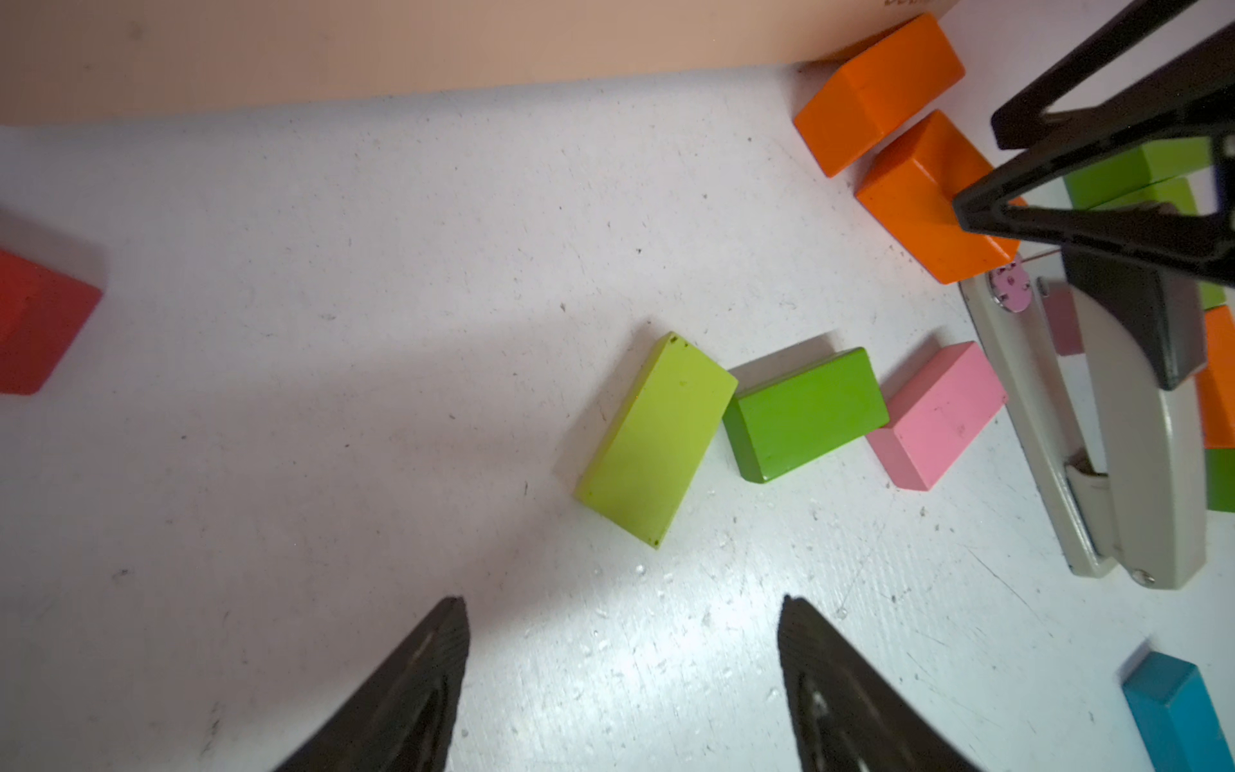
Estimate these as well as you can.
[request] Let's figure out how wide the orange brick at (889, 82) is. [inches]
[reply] 1.1 inches
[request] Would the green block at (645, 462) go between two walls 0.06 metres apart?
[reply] Yes
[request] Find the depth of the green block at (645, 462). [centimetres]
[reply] 13.6 centimetres
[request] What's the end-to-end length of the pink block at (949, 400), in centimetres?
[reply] 6.2 centimetres
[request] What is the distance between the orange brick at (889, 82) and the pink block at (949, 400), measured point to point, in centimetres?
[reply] 11.8 centimetres
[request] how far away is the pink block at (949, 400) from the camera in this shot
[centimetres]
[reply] 17.2 centimetres
